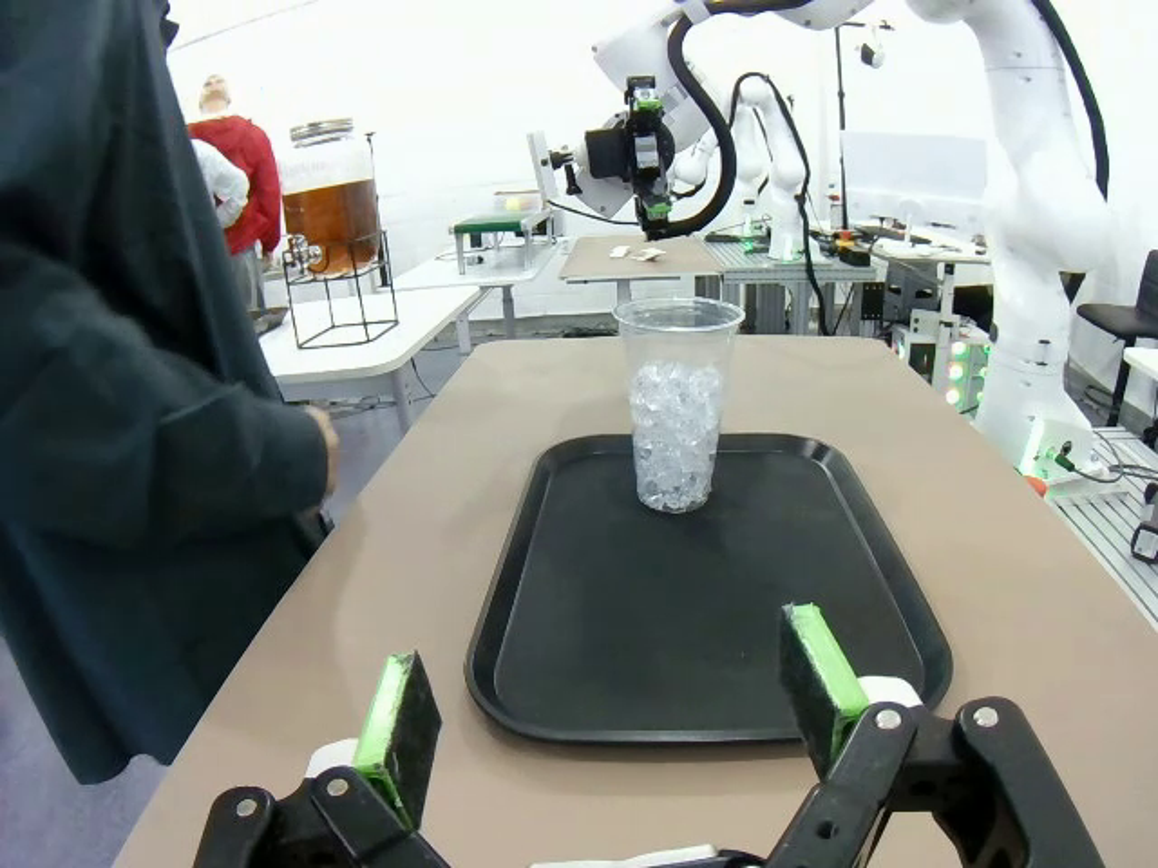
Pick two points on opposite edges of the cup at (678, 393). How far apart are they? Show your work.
Actual size ≈ 15.9 cm
Edge pixels: (678, 299), (678, 512)
Size in pixels = 512 − 299 = 213 px
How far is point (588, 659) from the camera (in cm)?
35.6
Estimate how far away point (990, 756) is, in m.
0.079
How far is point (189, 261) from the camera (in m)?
0.401
